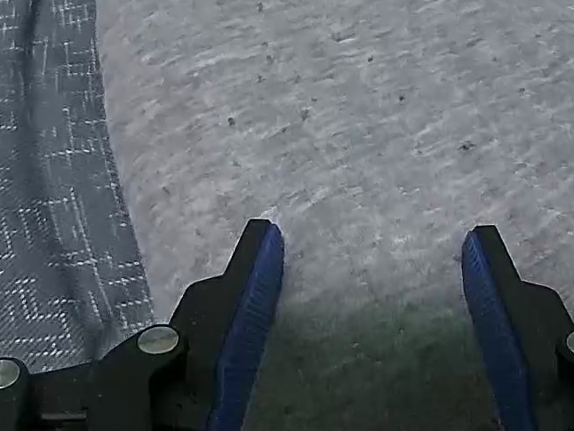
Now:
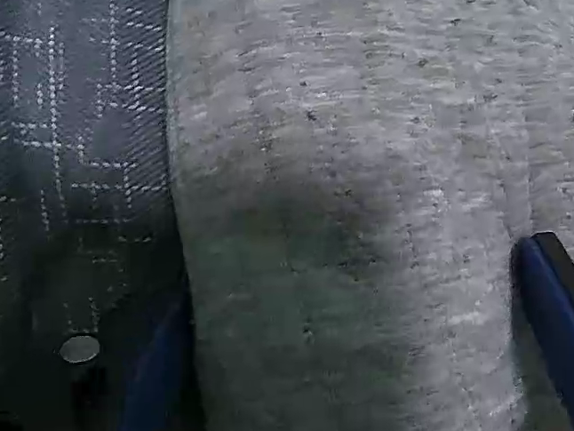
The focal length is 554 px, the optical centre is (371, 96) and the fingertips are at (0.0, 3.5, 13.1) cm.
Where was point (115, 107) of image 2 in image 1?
[125, 226]
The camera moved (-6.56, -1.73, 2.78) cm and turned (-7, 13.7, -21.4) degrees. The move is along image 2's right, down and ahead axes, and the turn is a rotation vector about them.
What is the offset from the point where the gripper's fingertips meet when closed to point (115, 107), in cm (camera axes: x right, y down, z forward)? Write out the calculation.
Same point in image 1: (125, 226)
Lens distortion: too large to triangulate
Depth ≈ 11.1 cm
Right of the camera ≈ -5.5 cm
Down from the camera ≈ 0.2 cm
From the fingertips = (right, down, depth) - fingertips = (-5.5, 0.2, 11.1) - (0.0, 3.5, 13.1) = (-5.5, -3.3, -2.0) cm
Between the fingers? no
